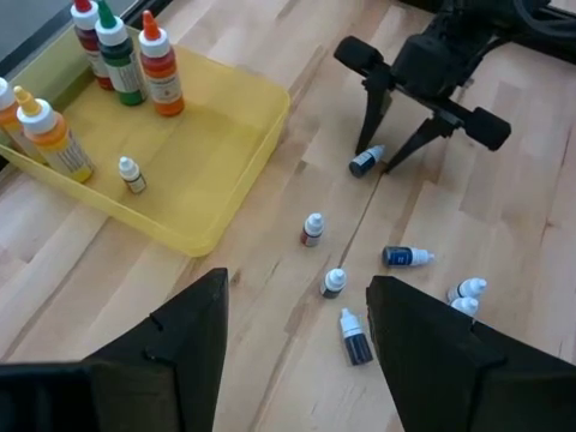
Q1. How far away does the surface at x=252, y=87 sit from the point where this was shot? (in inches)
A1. 15.9 inches

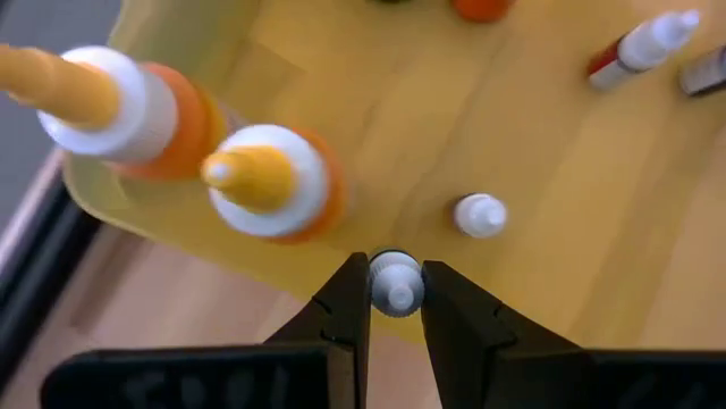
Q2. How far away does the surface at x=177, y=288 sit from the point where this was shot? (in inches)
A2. 7.2 inches

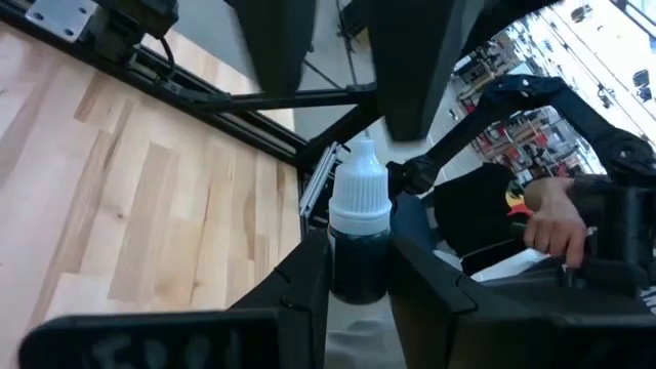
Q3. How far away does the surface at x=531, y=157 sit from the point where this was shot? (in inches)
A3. 152.4 inches

